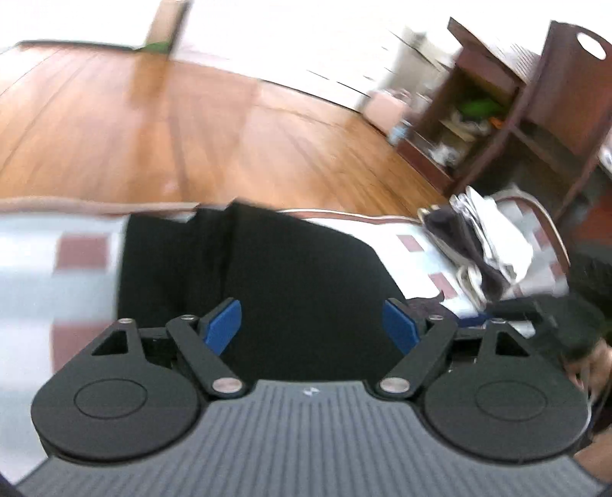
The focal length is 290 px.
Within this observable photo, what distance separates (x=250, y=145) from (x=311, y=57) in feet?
3.06

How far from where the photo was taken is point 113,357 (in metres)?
0.06

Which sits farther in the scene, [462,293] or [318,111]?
[318,111]

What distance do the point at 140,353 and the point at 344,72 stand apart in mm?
1686

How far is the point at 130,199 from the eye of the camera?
1.268 ft

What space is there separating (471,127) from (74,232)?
1.52m

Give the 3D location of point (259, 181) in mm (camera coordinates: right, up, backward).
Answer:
(-108, 131, -586)

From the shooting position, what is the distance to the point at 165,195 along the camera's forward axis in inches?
16.88

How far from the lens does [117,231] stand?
31.7 centimetres

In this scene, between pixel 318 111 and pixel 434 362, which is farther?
pixel 318 111

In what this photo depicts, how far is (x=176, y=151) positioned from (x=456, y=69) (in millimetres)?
1277

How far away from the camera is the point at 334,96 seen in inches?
59.58

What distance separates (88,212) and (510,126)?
1198mm

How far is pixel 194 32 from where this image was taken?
35.96 inches

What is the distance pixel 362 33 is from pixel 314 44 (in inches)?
11.76

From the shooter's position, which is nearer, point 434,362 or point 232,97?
point 434,362

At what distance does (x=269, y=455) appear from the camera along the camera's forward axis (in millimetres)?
45

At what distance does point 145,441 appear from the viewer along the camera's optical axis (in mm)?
43

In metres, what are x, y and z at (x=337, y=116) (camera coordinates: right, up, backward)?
(0.142, 0.657, -1.376)

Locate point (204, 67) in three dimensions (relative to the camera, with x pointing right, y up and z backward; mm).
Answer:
(-494, 823, -1079)

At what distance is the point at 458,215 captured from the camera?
56.5 centimetres

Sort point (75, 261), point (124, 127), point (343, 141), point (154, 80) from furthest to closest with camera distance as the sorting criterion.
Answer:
point (343, 141)
point (154, 80)
point (124, 127)
point (75, 261)

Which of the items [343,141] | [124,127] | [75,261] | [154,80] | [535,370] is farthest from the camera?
[343,141]
